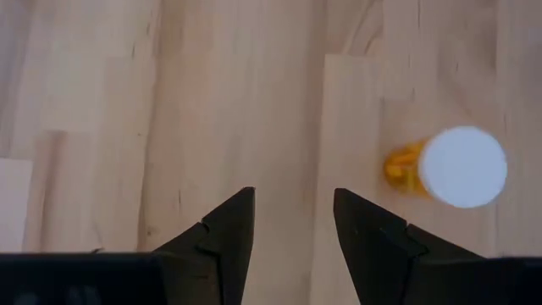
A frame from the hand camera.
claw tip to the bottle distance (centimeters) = 9.5
